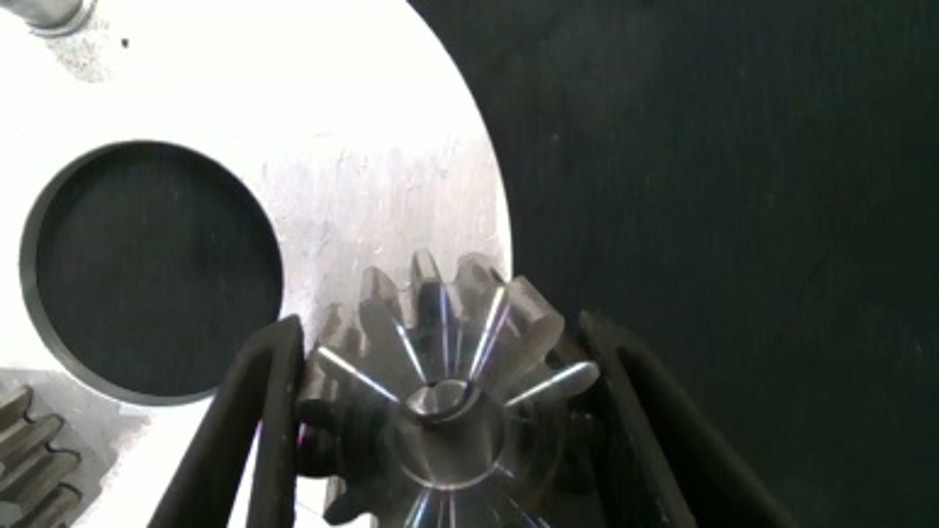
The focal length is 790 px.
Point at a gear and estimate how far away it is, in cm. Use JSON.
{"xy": [434, 392], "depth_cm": 10.1}
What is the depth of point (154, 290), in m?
0.157
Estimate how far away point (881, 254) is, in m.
0.154
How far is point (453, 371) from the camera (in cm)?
10.1
